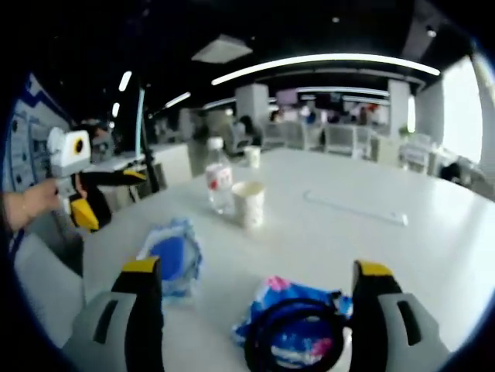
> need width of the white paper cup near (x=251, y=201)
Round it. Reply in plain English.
Best guess: 6cm.
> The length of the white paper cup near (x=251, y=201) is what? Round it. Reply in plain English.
It's about 10cm long.
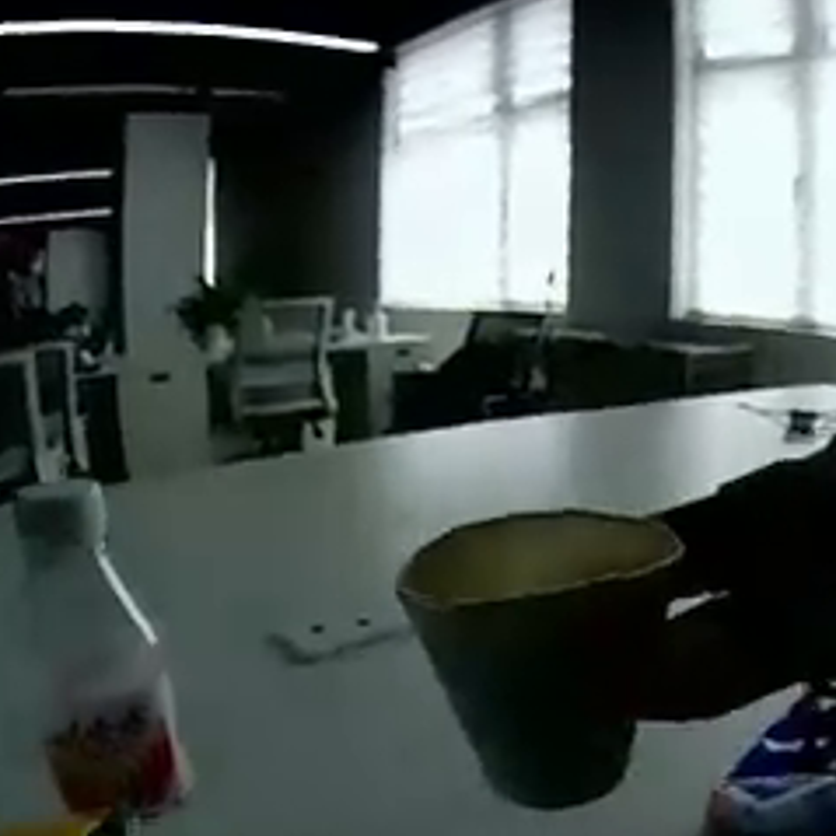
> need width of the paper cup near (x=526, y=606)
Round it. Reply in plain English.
Best guess: 6cm.
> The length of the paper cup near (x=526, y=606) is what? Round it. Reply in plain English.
It's about 9cm long.
